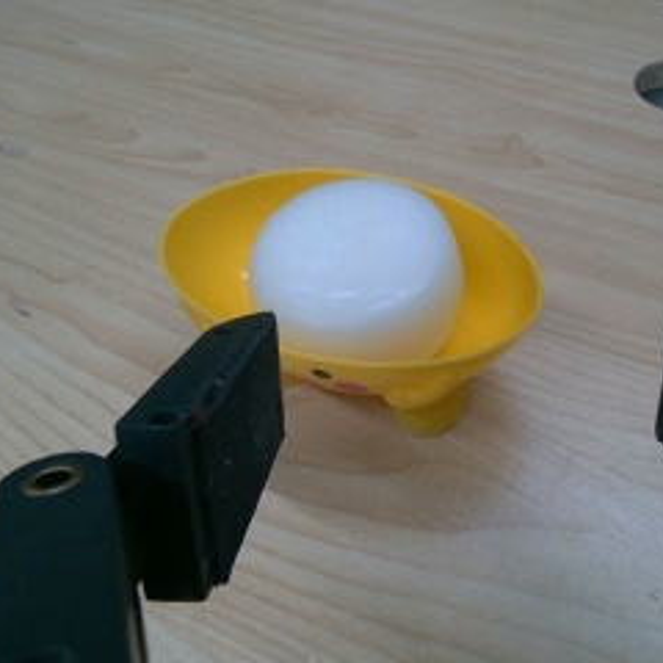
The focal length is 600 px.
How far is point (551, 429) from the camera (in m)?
0.209
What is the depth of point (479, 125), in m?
0.312
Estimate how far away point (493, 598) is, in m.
0.178
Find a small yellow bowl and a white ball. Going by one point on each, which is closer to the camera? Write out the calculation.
Small yellow bowl: pixel (214, 227), depth ≈ 21.3 cm
White ball: pixel (354, 269), depth ≈ 17.2 cm
Compare the depths: 17.2 < 21.3
Answer: white ball
